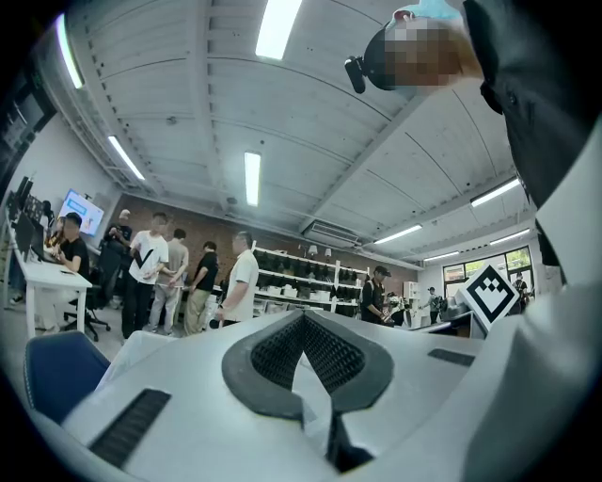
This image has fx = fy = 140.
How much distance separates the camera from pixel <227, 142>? 5.5 feet
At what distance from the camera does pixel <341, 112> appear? 3.9 feet
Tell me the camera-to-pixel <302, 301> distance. 9.9 feet
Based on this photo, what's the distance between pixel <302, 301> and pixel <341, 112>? 10.8 feet
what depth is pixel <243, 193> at 9.4 feet
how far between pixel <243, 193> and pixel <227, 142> 4.2 feet
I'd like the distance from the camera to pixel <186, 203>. 10.2 feet
